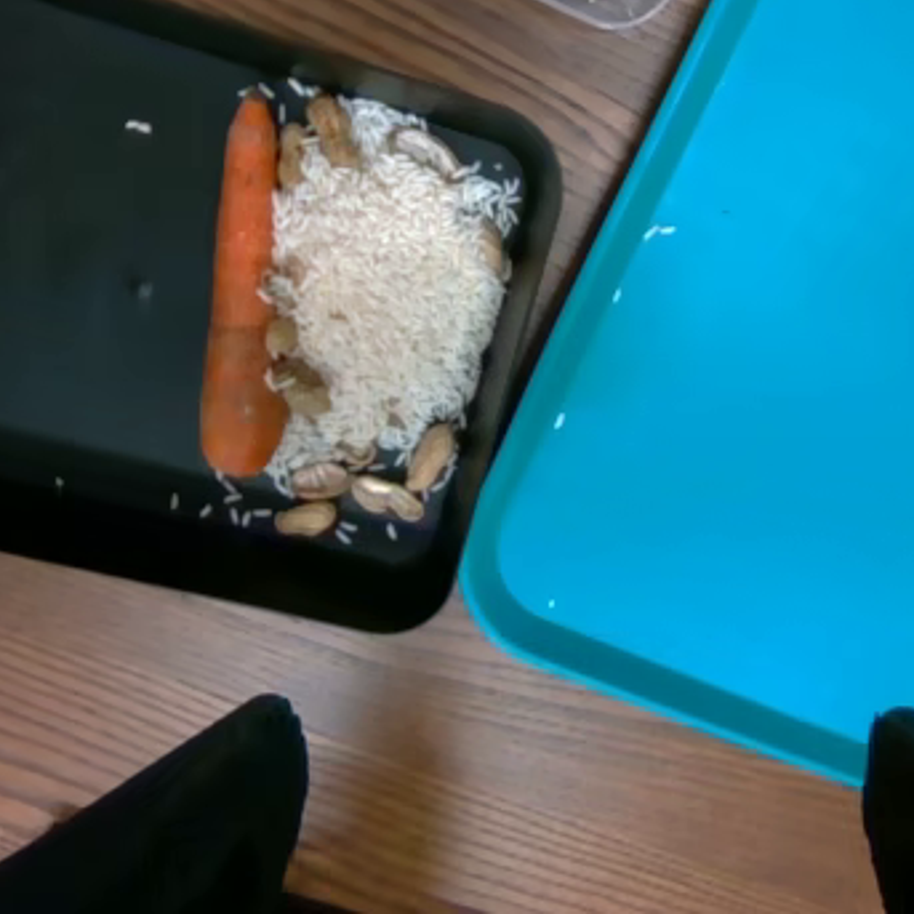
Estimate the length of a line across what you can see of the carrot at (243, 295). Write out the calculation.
Physical size ≈ 12.5 cm
Opposite edges: (243, 102), (243, 475)
Apparent size = 475 − 102 = 373 px
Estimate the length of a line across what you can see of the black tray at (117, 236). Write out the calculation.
Physical size ≈ 19.9 cm
Opposite edges: (49, 558), (167, 6)
Apparent size = √((167 − 49)² + (558 − 6)²) = 564 px
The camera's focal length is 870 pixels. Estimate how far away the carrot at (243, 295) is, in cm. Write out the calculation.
Distance from the camera = focal length × physical size / apparent size = 870 × 12.5 / 373 = 29.2 cm
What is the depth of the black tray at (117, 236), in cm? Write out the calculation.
Distance from the camera = focal length × physical size / apparent size = 870 × 19.9 / 564 = 30.7 cm
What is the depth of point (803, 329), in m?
0.333
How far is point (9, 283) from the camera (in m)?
0.302
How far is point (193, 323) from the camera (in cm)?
31.0
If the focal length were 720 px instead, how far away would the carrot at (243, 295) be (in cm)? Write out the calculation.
Distance from the camera = focal length × physical size / apparent size = 720 × 12.5 / 373 = 24.1 cm
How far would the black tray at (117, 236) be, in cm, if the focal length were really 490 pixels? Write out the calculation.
Distance from the camera = focal length × physical size / apparent size = 490 × 19.9 / 564 = 17.3 cm
